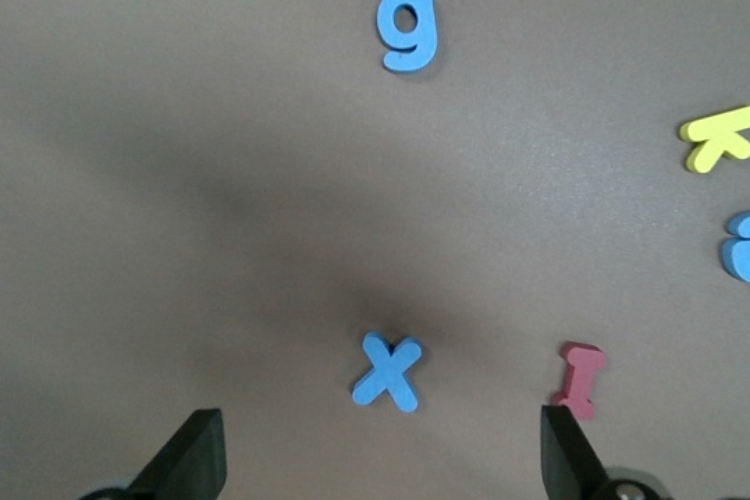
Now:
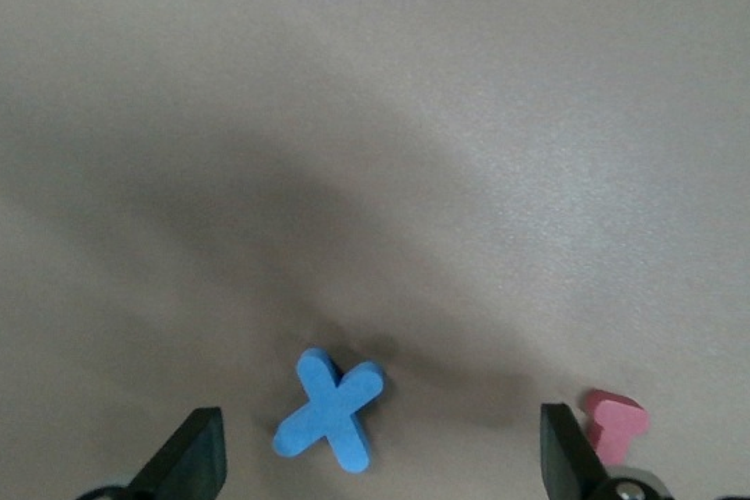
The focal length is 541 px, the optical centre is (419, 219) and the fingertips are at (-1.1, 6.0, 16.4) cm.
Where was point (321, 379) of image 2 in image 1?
[380, 351]
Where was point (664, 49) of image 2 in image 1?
[590, 101]
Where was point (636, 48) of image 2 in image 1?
[571, 102]
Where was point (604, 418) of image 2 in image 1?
[575, 360]
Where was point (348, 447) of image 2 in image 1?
[403, 396]
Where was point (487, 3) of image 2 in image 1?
[464, 85]
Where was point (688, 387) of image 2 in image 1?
[634, 334]
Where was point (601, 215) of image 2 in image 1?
[560, 220]
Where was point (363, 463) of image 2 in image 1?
[414, 405]
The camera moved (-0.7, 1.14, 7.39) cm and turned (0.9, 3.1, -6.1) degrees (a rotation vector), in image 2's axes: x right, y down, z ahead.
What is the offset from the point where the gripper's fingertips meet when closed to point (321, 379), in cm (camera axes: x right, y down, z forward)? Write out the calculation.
Same point in image 1: (380, 351)
Lens distortion: small
Corrected for the turn = (380, 351) rotated by (-0.9, -3.1, 6.1) degrees = (336, 354)
Shift in y = 354 - 379 = -25 px
Pixels from centre = 354 - 219 = 135 px
Depth = (focal length * move down - pixels from centre * move ahead) / shift = (541 * 1.14 - 135 * 7.39) / (-25) = (616.74 - 997.65) / (-25) = -380.91 / (-25) = 15.2 cm
Right of the camera = (x - centre x) * depth / focal length = (321 - 419) * 15.2 / 541 = -2.8 cm
Down from the camera = (y - centre y) * depth / focal length = (379 - 219) * 15.2 / 541 = 4.5 cm
Offset = (right, down, depth) - fingertips = (-2.8, 4.5, 15.2) - (-1.1, 6.0, 16.4) = (-1.7, -1.5, -1.2) cm
Between the fingers? maybe
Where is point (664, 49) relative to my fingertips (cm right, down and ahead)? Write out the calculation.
Same point in image 1: (590, 101)
Lens distortion: small
Corrected for the turn = (590, 101) rotated by (-0.9, -3.1, 6.1) degrees = (569, 129)
Shift in x = 569 - 664 = -95 px
Pixels from centre = 569 - 419 = 150 px
Depth = (focal length * move right - pixels from centre * move ahead) / shift = (541 * (-0.7) - 150 * 7.39) / (-95) = (-378.7 - 1108.5) / (-95) = -1487.2 / (-95) = 15.7 cm
Right of the camera = (x - centre x) * depth / focal length = (664 - 419) * 15.7 / 541 = 7.1 cm
Down from the camera = (y - centre y) * depth / focal length = (49 - 219) * 15.7 / 541 = -4.9 cm
Offset = (right, down, depth) - fingertips = (7.1, -4.9, 15.7) - (-1.1, 6.0, 16.4) = (8.2, -10.9, -0.7) cm
Between the fingers? no
